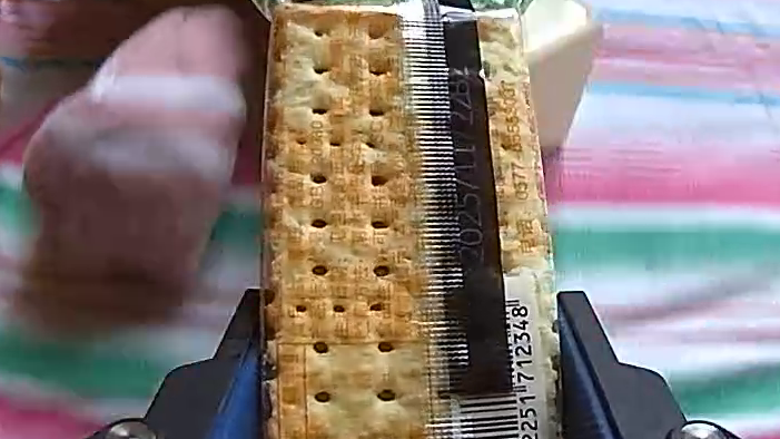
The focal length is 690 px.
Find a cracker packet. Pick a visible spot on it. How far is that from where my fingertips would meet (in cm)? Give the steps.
Where the fingertips would meet: at (417, 315), depth ≈ 12.9 cm
Cracker packet: at (404, 236), depth ≈ 10.5 cm
Forward = object depth - fingertip depth = 10.5 - 12.9 = -2.4 cm
Right of the fingertips ≈ -0.2 cm
Down from the fingertips ≈ -2.0 cm
Total distance = √(forward² + right² + down²) = √((-2.4)² + (-0.2)² + (-2.0)²) = 3.1 cm
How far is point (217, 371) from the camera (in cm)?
8.9
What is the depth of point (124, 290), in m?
0.16
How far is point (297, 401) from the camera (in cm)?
9.2
